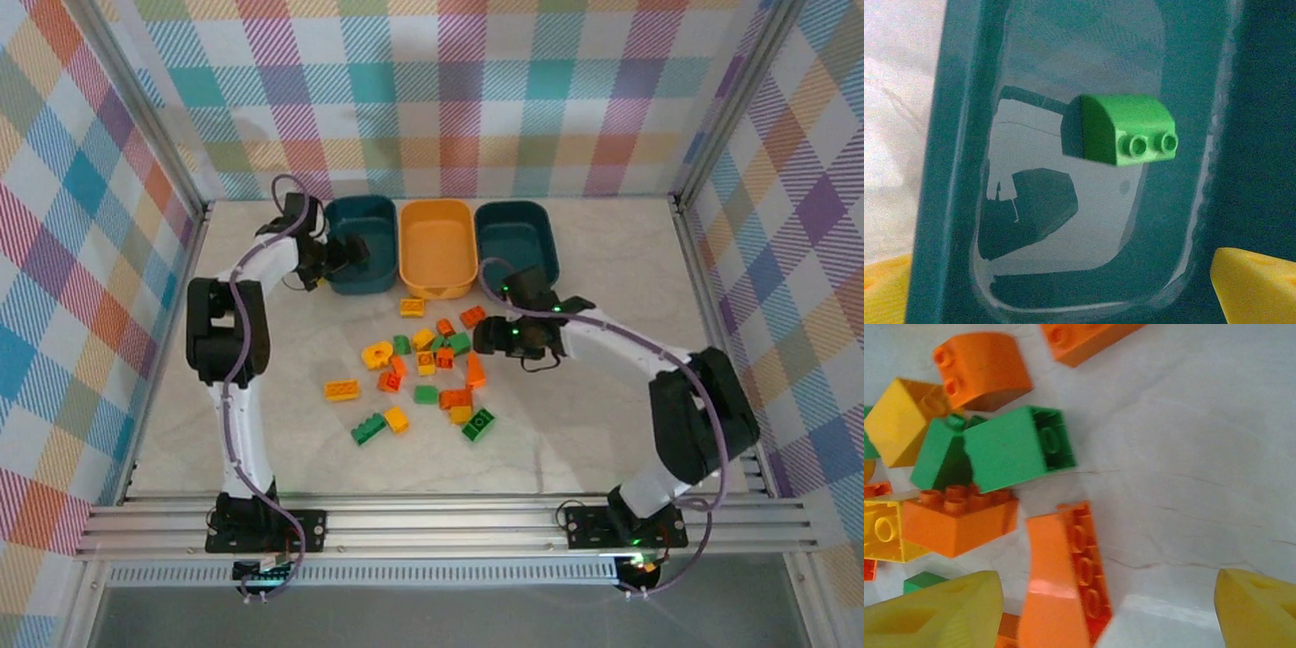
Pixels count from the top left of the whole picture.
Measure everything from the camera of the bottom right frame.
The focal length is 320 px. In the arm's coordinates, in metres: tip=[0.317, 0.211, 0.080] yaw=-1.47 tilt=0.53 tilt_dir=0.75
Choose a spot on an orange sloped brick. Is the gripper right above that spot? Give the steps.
Orange sloped brick: pixel (1061, 583)
Spot straight below the gripper: (1152, 531)
Gap right in the image ≈ -0.034 m
Gap up in the image ≈ -0.018 m
Image right, in the arm's axes = (cos(yaw), sin(yaw)) = (cos(-1.47), sin(-1.47)) = (0.101, -0.995)
Image up, in the arm's axes = (-sin(yaw), cos(yaw)) = (0.995, 0.101)
Move = gap right · image right + gap up · image up = -0.034 · (0.101, -0.995) + (-0.018) · (0.995, 0.101) = (-0.021, 0.032) m
Goal = tip + move = (0.317, 0.211) + (-0.021, 0.032) = (0.296, 0.243) m
Distance to move = √((-0.021)² + 0.032²) = 0.038 m
Lined up (within 0.02 m)? 0.038 ≥ 0.02, so no
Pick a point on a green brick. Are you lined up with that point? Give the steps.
Green brick: pixel (1012, 448)
Spot straight below the gripper: (1152, 531)
Gap right in the image ≈ -0.056 m
Gap up in the image ≈ 0.041 m
Image right, in the arm's axes = (cos(yaw), sin(yaw)) = (cos(-1.47), sin(-1.47)) = (0.101, -0.995)
Image up, in the arm's axes = (-sin(yaw), cos(yaw)) = (0.995, 0.101)
Move = gap right · image right + gap up · image up = -0.056 · (0.101, -0.995) + 0.041 · (0.995, 0.101) = (0.035, 0.060) m
Goal = tip + move = (0.317, 0.211) + (0.035, 0.060) = (0.352, 0.271) m
Distance to move = √(0.035² + 0.060²) = 0.069 m
Lined up (within 0.02 m)? 0.069 ≥ 0.02, so no
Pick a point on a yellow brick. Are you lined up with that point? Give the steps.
Yellow brick: pixel (898, 420)
Spot straight below the gripper: (1152, 531)
Gap right in the image ≈ -0.127 m
Gap up in the image ≈ 0.057 m
Image right, in the arm's axes = (cos(yaw), sin(yaw)) = (cos(-1.47), sin(-1.47)) = (0.101, -0.995)
Image up, in the arm's axes = (-sin(yaw), cos(yaw)) = (0.995, 0.101)
Move = gap right · image right + gap up · image up = -0.127 · (0.101, -0.995) + 0.057 · (0.995, 0.101) = (0.044, 0.132) m
Goal = tip + move = (0.317, 0.211) + (0.044, 0.132) = (0.361, 0.343) m
Distance to move = √(0.044² + 0.132²) = 0.139 m
Lined up (within 0.02 m)? 0.139 ≥ 0.02, so no
